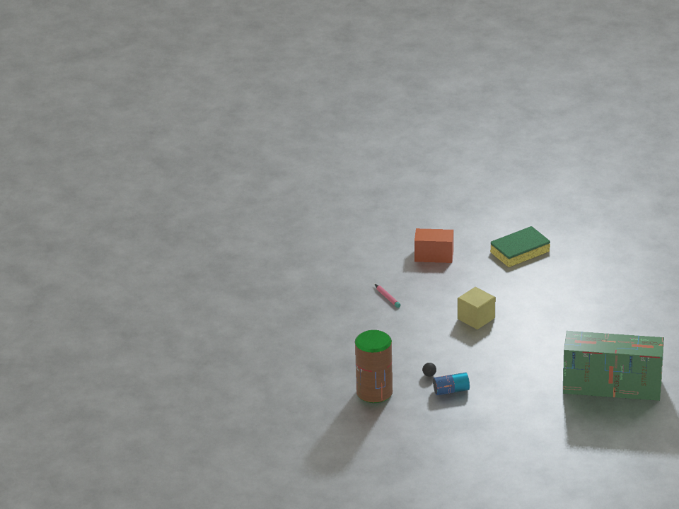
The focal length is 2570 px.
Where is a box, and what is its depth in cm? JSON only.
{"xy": [612, 365], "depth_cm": 459.0}
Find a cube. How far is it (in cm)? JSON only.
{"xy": [476, 307], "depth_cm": 478.4}
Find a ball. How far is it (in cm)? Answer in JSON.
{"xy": [429, 369], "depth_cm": 467.9}
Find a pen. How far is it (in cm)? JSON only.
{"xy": [387, 295], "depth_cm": 489.4}
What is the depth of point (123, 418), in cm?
462.0
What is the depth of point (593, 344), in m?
4.598
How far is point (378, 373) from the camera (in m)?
4.594
